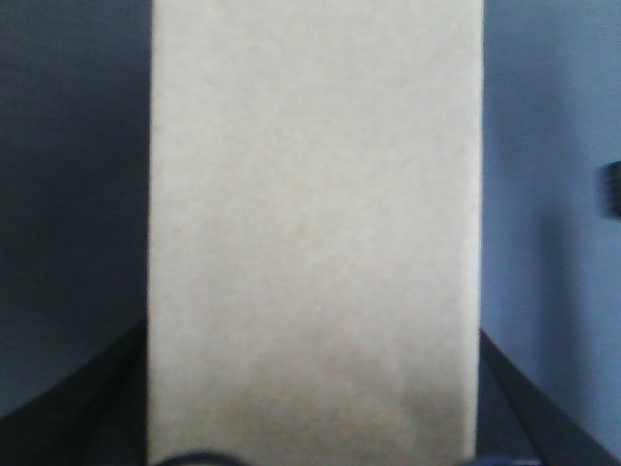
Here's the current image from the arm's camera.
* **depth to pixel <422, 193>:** 3.1 inches
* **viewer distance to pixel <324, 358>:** 3.0 inches
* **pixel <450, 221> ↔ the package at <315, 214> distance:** 0.9 inches
